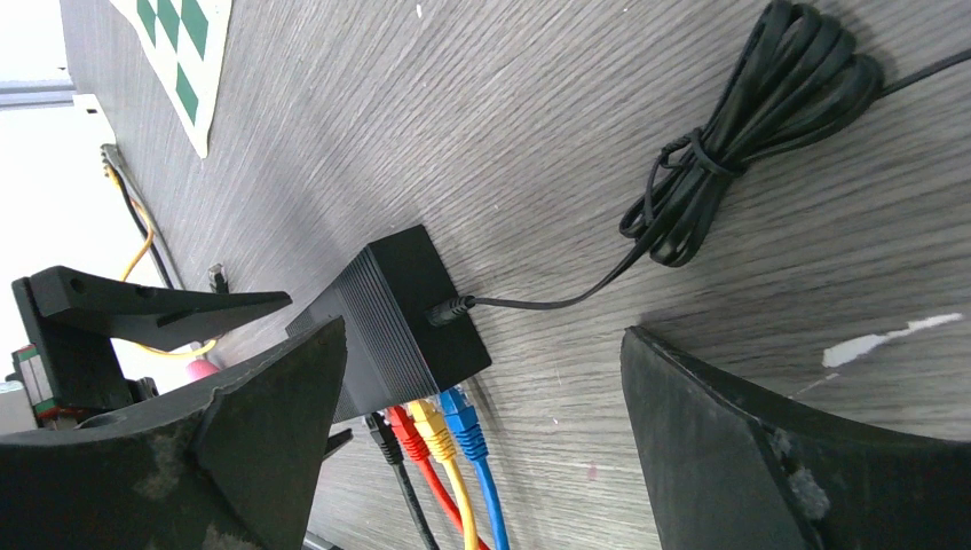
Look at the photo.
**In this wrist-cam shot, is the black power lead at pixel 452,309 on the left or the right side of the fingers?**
left

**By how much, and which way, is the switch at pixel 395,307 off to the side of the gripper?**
3.3 centimeters left

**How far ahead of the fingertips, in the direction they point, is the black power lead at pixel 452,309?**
2.5 centimeters

